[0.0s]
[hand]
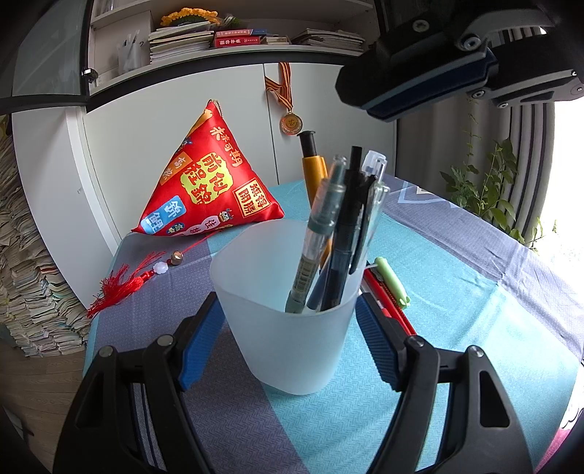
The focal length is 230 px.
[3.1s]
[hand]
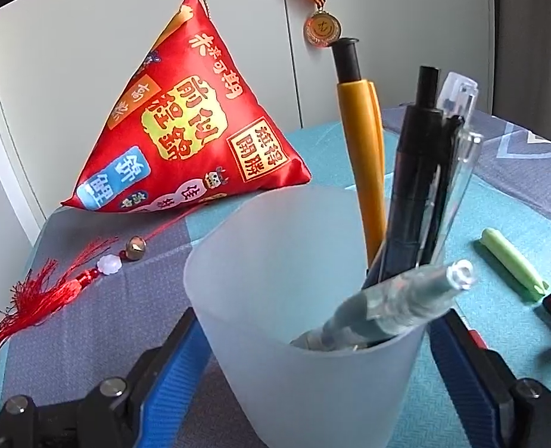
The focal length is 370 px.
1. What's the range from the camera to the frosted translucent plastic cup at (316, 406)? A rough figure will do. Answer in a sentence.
I'd say 90 mm.
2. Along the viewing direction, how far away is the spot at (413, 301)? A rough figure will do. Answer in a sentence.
The depth is 71 mm.
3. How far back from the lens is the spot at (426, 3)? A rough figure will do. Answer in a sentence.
Its depth is about 606 mm.
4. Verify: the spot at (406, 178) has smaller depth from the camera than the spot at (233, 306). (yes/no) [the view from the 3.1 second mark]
yes
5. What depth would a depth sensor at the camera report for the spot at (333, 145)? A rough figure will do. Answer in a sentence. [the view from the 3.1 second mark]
It's 396 mm away.
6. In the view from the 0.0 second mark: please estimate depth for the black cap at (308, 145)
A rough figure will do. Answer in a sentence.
The depth is 102 mm.
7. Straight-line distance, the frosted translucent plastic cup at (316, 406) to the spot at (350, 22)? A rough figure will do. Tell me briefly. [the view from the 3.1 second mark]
663 mm or so.
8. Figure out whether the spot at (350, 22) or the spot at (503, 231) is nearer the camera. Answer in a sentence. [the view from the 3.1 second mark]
The spot at (503, 231) is closest.
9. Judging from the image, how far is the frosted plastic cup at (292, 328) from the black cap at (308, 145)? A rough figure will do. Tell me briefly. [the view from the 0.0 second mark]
roughly 83 mm
